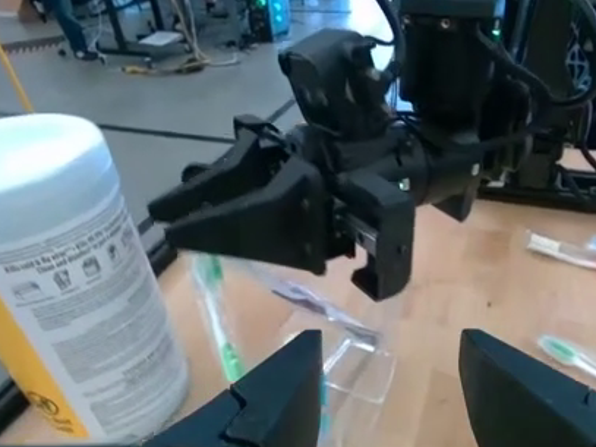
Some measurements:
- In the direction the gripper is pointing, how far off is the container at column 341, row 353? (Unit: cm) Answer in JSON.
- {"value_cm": 25.9}
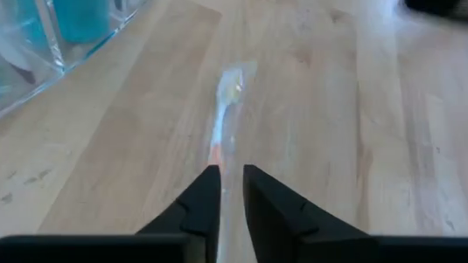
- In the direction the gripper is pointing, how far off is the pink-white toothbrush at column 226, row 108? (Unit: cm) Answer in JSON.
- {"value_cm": 10.9}
